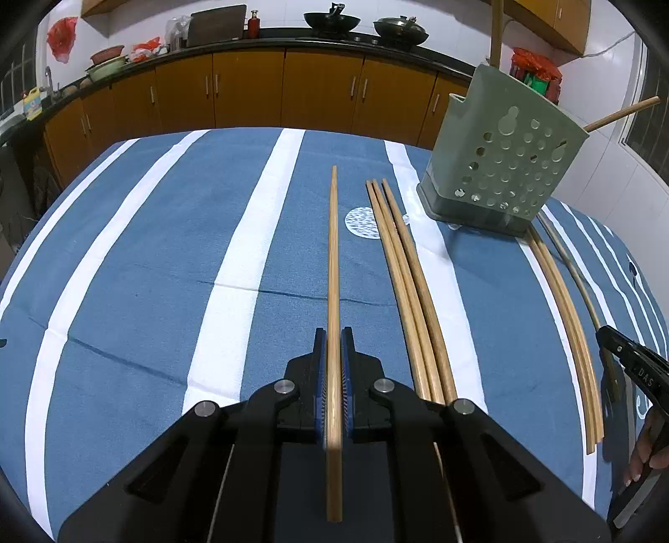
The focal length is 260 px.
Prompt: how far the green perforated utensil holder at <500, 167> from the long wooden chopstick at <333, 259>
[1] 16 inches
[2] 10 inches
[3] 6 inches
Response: 3

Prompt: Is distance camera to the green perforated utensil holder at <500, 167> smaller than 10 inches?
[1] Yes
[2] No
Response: 1

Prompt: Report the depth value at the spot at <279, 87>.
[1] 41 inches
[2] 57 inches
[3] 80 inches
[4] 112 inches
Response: 1

